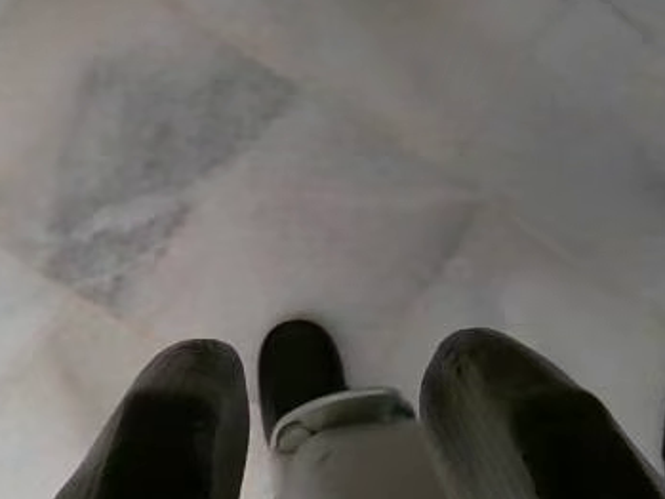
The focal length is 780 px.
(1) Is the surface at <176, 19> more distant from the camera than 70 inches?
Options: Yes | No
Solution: No
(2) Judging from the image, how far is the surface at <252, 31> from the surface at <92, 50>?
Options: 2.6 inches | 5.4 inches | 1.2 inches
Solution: 5.4 inches
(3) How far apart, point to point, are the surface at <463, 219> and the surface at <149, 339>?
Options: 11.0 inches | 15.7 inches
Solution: 11.0 inches
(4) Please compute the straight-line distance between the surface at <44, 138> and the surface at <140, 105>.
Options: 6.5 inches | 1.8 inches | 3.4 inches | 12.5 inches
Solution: 3.4 inches
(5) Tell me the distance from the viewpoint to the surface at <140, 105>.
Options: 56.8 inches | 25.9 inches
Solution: 25.9 inches
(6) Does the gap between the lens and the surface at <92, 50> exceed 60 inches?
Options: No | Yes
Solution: No
